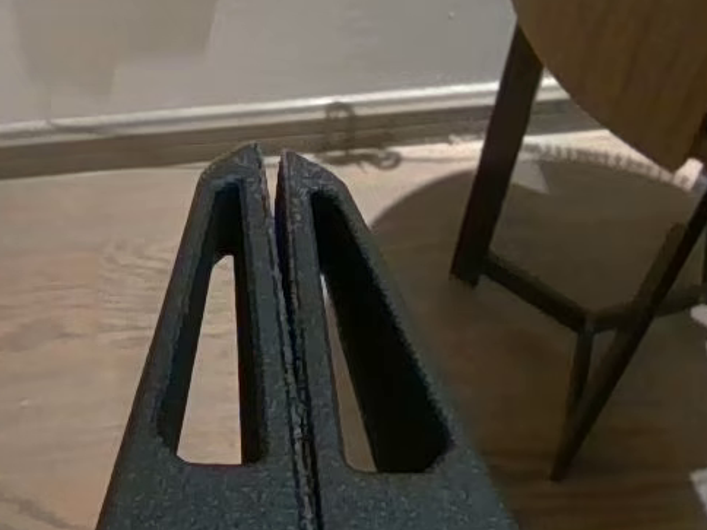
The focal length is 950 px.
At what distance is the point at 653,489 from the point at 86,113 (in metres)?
0.708

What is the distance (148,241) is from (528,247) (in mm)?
423

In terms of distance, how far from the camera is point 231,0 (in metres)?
0.950

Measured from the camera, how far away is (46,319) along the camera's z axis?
1.002m

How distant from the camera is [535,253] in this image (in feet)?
3.550

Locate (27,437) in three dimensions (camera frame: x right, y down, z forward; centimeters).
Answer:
(-33.3, 17.5, 92.8)

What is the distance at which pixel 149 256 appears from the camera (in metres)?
1.056

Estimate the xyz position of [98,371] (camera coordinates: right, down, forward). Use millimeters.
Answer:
(-271, 112, 973)

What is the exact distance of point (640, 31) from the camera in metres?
0.510

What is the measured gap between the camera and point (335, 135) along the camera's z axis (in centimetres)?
114.8

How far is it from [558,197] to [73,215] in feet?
1.842

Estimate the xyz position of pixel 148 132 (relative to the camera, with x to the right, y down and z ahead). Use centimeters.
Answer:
(-24.7, -15.9, 109.9)

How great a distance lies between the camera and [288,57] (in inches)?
41.10

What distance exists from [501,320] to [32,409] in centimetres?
49.9

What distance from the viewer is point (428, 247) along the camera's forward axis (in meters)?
1.089

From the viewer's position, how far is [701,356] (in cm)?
102.7

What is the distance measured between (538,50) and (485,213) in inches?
15.16

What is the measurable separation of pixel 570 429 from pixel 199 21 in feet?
1.759
